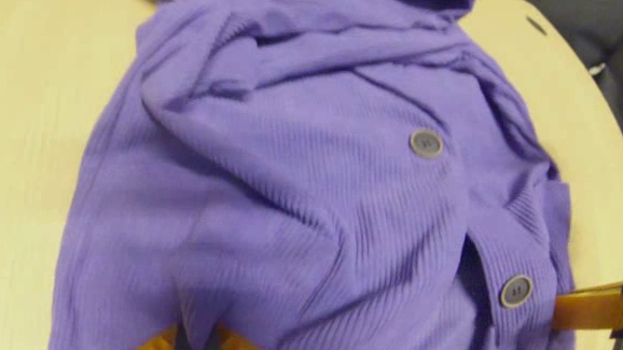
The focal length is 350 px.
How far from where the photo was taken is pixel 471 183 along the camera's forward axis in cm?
22.7

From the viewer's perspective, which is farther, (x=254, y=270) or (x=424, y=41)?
(x=424, y=41)

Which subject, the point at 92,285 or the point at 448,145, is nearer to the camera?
the point at 92,285

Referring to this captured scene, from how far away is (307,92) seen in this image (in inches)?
8.91

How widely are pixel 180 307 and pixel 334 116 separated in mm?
154

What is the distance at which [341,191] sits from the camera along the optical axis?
189 millimetres

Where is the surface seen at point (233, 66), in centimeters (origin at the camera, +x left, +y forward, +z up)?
(4.5, 20.3, 7.8)

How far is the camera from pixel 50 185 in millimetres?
157

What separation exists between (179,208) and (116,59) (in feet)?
0.50

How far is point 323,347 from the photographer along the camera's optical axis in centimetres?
14.1

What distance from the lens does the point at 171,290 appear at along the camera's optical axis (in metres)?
0.14

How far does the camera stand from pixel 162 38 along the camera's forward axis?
18.4cm

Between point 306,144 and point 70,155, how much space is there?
0.14 m

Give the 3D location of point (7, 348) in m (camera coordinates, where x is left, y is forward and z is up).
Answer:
(0.151, 0.105, -0.108)

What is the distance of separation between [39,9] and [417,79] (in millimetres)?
362

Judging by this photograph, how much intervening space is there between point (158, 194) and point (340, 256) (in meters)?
0.10

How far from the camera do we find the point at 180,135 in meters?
0.17

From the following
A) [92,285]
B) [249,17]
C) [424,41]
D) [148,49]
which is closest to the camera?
[92,285]

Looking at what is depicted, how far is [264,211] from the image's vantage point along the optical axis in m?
0.17

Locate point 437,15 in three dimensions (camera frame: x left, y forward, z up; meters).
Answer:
(-0.146, 0.309, 0.182)

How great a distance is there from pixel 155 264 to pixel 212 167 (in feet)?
0.21

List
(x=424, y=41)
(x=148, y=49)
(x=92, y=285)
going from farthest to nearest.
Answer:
(x=424, y=41) > (x=148, y=49) > (x=92, y=285)

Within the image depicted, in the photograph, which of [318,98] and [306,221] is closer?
[306,221]
